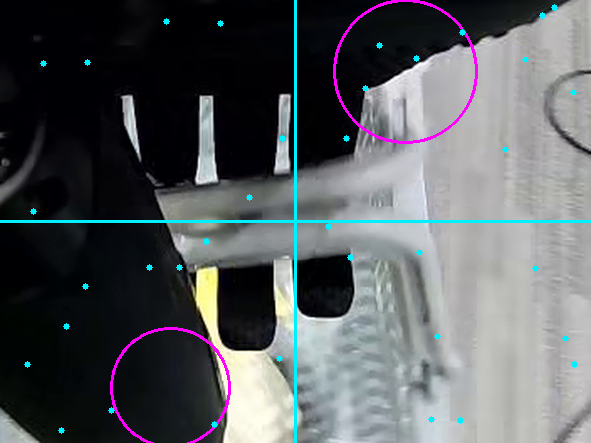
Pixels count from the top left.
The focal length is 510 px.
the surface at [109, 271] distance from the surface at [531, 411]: 27 in
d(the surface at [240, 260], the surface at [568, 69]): 34 in
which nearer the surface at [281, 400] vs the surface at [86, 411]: the surface at [86, 411]
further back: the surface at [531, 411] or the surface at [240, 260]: the surface at [531, 411]
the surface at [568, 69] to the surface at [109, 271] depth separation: 31 in
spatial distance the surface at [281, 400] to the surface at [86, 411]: 15 in
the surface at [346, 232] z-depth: 4 in
